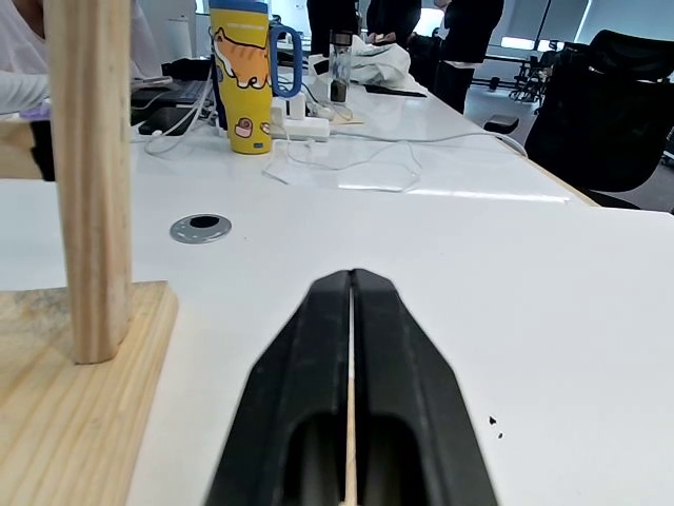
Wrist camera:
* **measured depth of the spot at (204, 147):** 56.5 cm.
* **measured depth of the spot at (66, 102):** 12.0 cm.
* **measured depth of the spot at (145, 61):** 101.9 cm.
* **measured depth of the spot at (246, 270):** 28.4 cm.
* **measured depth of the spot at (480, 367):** 21.5 cm.
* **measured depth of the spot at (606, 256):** 34.6 cm.
